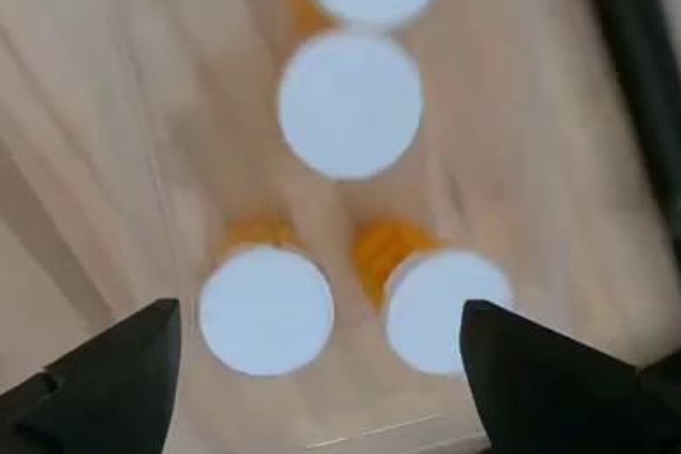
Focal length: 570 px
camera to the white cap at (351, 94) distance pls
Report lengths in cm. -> About 18.0 centimeters
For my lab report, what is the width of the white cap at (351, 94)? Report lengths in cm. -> About 4.6 centimeters
